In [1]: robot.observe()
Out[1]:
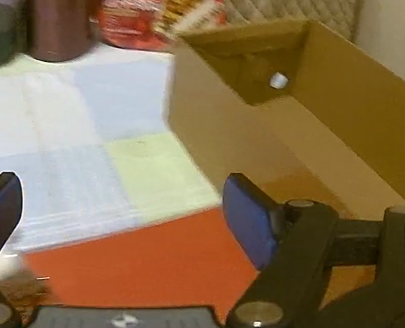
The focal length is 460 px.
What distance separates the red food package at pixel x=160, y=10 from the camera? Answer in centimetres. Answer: 70.0 cm.
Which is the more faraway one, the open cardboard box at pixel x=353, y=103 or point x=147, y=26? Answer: Point x=147, y=26.
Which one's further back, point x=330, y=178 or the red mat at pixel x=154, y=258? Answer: Point x=330, y=178.
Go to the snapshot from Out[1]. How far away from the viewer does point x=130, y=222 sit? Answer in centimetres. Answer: 46.5 cm.
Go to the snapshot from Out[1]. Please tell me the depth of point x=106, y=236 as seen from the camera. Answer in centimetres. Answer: 44.7 cm.
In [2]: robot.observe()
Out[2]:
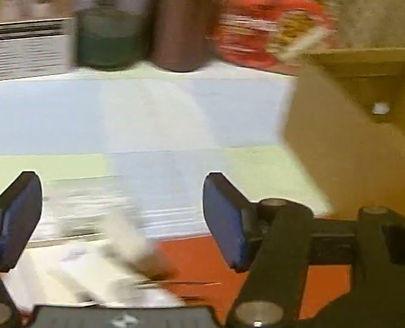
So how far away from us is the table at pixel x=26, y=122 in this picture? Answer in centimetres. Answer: 56.0 cm.
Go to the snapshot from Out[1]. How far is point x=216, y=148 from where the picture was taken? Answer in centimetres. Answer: 48.8 cm.
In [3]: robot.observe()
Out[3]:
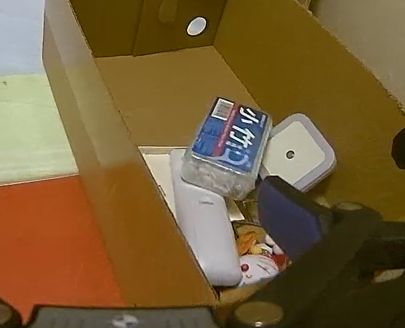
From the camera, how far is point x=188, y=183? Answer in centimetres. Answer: 36.4 cm.
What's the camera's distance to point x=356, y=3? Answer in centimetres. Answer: 90.4 cm.
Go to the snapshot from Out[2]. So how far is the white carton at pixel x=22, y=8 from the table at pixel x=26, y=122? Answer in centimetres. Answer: 16.1 cm.
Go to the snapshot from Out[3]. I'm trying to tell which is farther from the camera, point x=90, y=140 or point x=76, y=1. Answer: Point x=76, y=1.
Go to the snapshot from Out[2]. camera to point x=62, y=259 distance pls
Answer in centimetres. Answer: 38.1 cm.
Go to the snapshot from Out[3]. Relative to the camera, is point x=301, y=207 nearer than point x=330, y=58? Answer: Yes.
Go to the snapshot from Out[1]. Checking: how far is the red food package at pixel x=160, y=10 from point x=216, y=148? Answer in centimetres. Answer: 31.8 cm.
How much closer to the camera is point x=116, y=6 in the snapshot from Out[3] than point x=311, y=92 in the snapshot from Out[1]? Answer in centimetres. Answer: 20.6 cm.
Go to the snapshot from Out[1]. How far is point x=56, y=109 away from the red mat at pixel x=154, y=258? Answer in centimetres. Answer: 25.9 cm.
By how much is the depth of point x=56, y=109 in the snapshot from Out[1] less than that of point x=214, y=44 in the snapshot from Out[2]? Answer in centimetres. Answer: 19.2 cm.
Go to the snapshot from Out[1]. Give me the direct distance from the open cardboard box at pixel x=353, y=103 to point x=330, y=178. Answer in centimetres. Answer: 10.4 cm.
